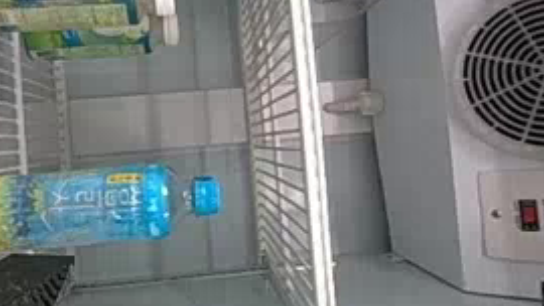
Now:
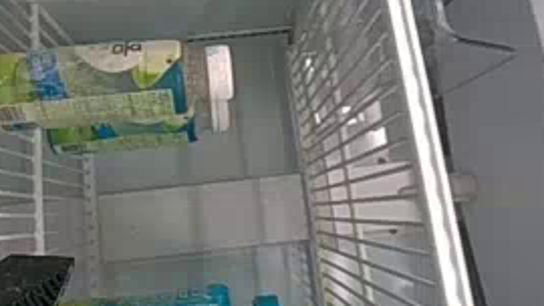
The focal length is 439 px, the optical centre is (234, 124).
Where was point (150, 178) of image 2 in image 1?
[114, 87]
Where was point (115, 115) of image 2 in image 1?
[81, 23]
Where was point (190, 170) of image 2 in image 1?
[149, 81]
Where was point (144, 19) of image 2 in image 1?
out of view
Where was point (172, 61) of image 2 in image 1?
out of view
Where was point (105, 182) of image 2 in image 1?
[74, 88]
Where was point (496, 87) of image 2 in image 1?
[402, 20]
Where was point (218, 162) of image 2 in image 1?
[173, 75]
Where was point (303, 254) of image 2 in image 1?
[242, 154]
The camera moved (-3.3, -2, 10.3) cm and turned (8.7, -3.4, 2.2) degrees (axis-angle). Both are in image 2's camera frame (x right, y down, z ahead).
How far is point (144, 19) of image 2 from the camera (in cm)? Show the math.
In image 1: out of view, so can't triangulate
Estimated depth ≈ 50.9 cm
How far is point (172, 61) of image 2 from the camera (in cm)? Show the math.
In image 1: out of view, so can't triangulate
Estimated depth ≈ 30.0 cm
